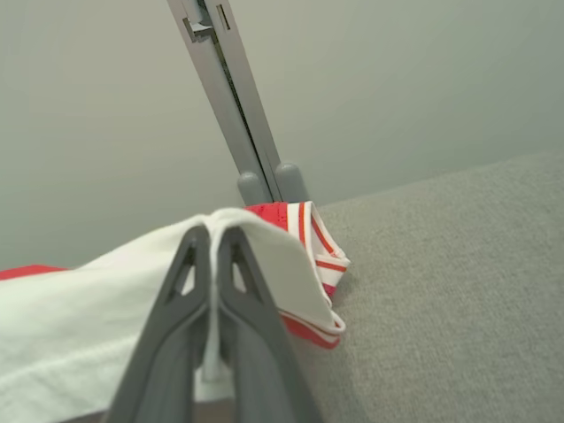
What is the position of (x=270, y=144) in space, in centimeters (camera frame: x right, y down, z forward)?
(-1.9, -10.7, 70.8)

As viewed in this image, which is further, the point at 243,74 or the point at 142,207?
the point at 142,207

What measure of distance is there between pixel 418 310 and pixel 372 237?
79 millimetres

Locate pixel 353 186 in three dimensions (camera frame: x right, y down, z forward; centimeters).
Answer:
(11.5, -4.2, 75.0)

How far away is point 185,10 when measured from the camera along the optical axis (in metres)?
0.580

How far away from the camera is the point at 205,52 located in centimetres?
61.5

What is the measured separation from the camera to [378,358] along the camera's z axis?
25.5 centimetres

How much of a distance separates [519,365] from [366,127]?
19.54 inches

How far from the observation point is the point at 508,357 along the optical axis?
0.240 meters

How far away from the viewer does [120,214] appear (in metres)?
0.771

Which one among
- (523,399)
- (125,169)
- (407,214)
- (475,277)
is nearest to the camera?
(523,399)

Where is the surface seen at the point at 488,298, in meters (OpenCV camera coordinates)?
(0.115, 0.049, 0.272)

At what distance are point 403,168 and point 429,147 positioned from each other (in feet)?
0.162

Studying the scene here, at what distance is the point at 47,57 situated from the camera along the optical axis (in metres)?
0.599

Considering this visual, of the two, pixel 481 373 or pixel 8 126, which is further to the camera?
pixel 8 126

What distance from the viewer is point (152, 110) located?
66.1cm

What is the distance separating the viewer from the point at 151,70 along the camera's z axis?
2.052 ft

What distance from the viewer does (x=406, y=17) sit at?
59.7 cm

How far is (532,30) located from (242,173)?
0.438m

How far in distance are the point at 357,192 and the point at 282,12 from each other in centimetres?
31.3

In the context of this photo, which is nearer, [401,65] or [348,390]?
[348,390]

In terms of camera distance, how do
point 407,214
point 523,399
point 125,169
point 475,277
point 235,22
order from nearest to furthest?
point 523,399, point 475,277, point 407,214, point 235,22, point 125,169

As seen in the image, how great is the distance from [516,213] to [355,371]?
6.43 inches
